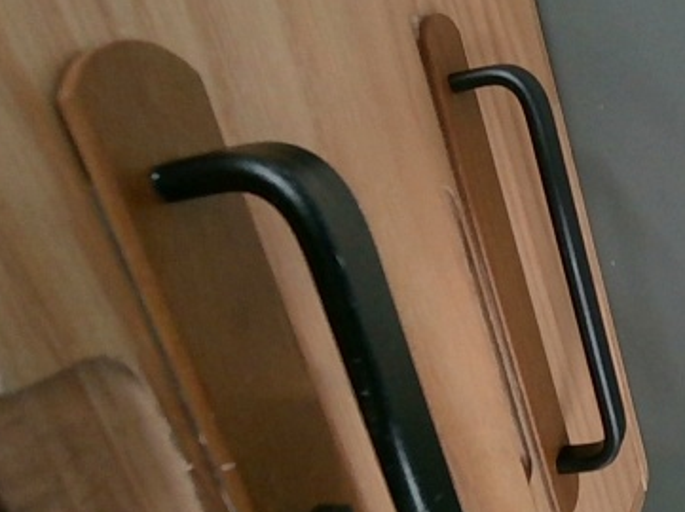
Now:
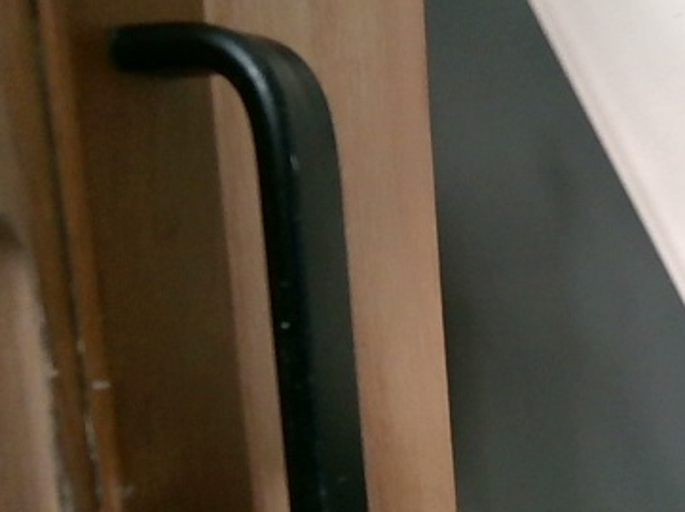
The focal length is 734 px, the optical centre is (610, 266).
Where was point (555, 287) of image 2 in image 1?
out of view
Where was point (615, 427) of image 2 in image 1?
out of view
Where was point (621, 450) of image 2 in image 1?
out of view
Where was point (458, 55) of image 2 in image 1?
out of view
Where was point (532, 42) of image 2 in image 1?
out of view
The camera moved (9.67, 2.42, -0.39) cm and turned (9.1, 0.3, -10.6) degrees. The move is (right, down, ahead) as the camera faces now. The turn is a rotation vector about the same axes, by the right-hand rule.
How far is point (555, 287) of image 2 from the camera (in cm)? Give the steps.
Match in image 1: out of view, so can't triangulate
Depth ≈ 39.7 cm
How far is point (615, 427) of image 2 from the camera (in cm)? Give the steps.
Match in image 1: out of view, so can't triangulate
Depth ≈ 39.9 cm
